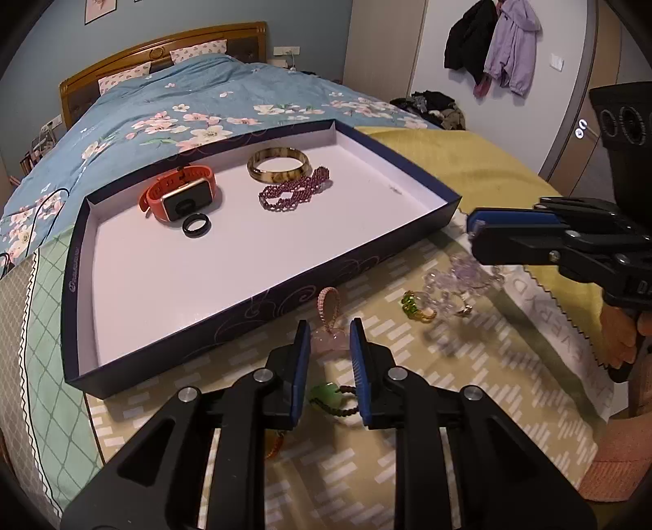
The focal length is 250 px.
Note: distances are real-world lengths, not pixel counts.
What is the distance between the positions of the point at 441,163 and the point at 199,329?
0.33 metres

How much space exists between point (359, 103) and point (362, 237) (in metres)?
0.81

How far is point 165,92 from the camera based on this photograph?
32.19 inches

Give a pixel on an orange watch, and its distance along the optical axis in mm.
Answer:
[181, 194], 164 mm

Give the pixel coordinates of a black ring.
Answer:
[197,225]

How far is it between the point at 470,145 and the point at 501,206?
0.666 ft

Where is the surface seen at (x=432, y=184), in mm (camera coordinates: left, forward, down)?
(-93, 206, -70)

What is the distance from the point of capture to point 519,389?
112 millimetres

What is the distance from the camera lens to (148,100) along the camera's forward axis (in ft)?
2.30

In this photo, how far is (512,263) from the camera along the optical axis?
0.299ft

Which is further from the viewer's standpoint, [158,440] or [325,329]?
[325,329]

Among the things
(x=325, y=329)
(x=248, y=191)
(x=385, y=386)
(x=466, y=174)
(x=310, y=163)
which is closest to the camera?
(x=385, y=386)

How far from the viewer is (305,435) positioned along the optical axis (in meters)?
0.10

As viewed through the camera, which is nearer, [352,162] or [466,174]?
[352,162]

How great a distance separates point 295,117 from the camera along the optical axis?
1.957ft

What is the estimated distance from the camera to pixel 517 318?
148mm

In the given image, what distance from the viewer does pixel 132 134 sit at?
397mm

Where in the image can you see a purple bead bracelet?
[296,190]

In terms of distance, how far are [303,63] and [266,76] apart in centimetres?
115.2

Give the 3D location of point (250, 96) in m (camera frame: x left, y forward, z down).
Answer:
(0.308, 0.789, -0.652)

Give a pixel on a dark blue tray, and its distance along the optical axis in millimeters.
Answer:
(261,302), 113 millimeters

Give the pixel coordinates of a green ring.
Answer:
[413,310]

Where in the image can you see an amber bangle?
[279,165]
